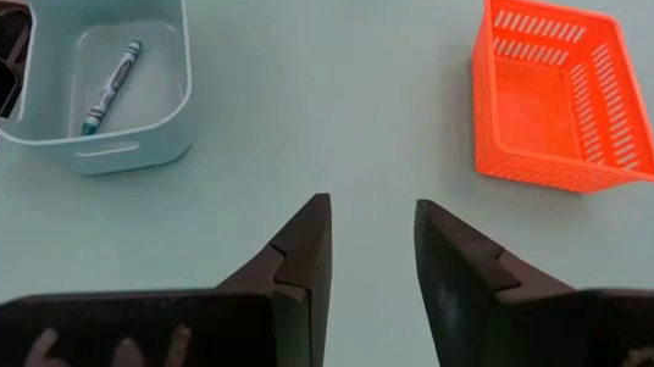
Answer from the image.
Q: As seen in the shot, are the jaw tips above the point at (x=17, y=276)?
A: yes
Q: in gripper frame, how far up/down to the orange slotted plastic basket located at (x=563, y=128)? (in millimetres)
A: 45 mm down
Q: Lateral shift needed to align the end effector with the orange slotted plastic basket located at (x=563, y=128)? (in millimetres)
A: 180 mm right
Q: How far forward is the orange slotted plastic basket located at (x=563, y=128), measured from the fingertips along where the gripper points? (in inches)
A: around 8.8 in
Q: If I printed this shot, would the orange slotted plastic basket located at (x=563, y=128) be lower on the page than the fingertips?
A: no
